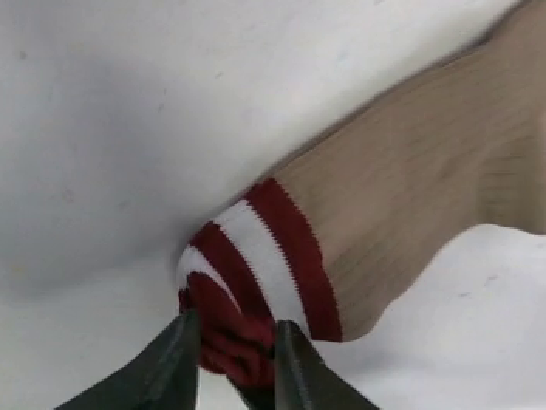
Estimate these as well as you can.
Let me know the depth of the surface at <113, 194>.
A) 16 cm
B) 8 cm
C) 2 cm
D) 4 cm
A
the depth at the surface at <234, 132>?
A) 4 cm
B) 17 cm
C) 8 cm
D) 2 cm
B
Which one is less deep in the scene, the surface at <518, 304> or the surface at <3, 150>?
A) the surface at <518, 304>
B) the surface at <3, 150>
B
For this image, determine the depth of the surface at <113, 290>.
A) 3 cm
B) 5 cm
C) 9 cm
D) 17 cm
D
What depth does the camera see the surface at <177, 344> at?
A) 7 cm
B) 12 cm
B
